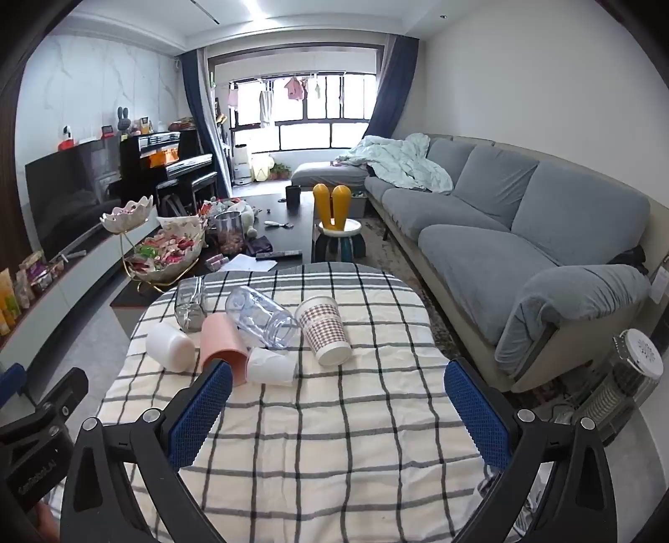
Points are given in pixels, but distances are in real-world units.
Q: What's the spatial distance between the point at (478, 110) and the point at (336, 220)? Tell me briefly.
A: Roughly 1806 mm.
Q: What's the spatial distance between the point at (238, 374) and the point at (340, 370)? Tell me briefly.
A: Roughly 150 mm.
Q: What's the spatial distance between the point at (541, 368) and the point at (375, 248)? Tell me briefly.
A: Roughly 1475 mm.
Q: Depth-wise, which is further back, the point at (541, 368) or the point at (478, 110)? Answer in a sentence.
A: It would be the point at (478, 110).
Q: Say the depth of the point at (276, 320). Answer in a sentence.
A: I'd say 373 mm.
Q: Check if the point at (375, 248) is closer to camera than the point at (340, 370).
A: nope
